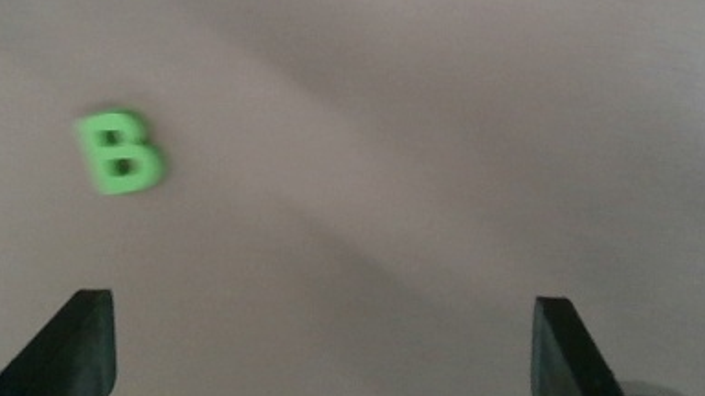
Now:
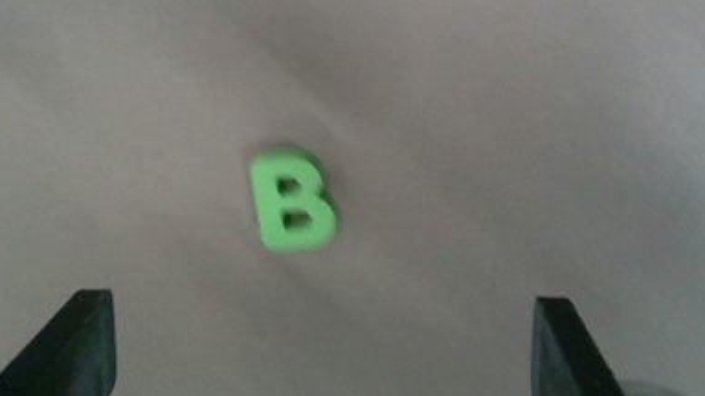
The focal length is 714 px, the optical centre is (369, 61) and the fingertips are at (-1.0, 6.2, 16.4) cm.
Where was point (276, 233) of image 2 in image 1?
[107, 181]
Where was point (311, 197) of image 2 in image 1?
[132, 144]
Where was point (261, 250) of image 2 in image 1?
[94, 194]
